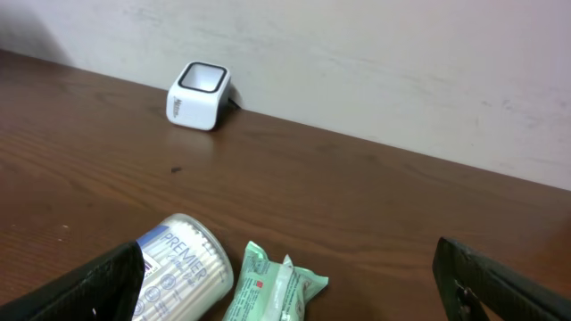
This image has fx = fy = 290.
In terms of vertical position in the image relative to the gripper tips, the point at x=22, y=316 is further down.
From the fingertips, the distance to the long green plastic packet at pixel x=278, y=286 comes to 160 mm.
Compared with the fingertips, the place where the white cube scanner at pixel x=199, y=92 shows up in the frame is higher.
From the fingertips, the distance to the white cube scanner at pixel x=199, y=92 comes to 443 mm.
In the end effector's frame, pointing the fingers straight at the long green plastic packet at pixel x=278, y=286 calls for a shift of 4 mm to the left and 123 mm down.
